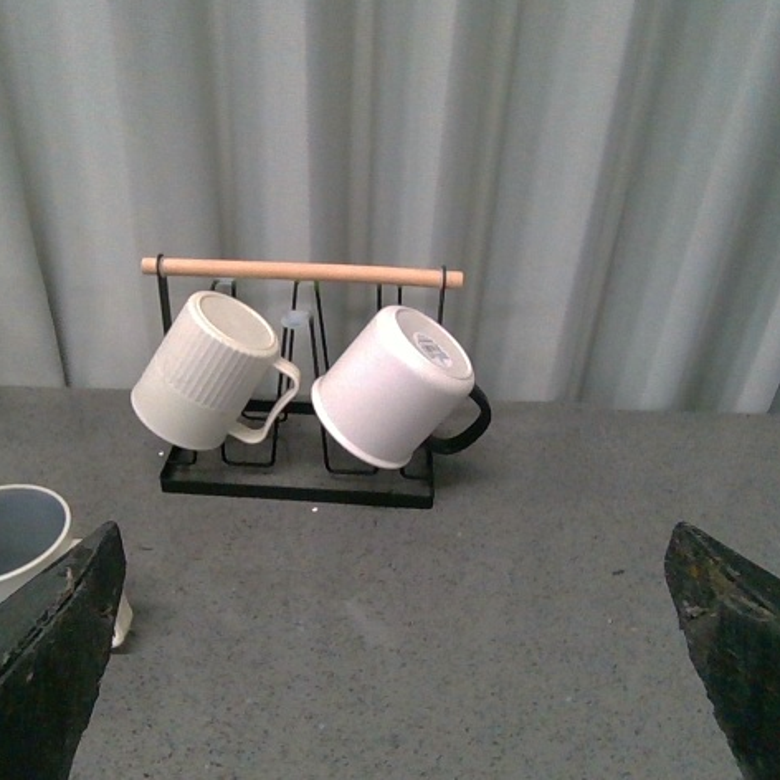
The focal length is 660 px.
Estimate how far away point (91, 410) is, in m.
0.66
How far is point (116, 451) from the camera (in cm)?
60.0
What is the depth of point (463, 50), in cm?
53.8
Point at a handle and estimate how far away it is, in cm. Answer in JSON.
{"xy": [252, 437], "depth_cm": 52.5}
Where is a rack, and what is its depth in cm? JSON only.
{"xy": [303, 466], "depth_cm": 57.7}
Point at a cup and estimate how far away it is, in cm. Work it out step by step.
Position in the image: (212, 359)
Opposite edges: (180, 445), (260, 316)
Size in pixels = sqrt((260 - 180)^2 + (445 - 316)^2) = 152 px
Physical size ≈ 11.5 cm
Distance = focal length * physical size / size in pixels = 660 * 11.5 / 152 = 49.9 cm
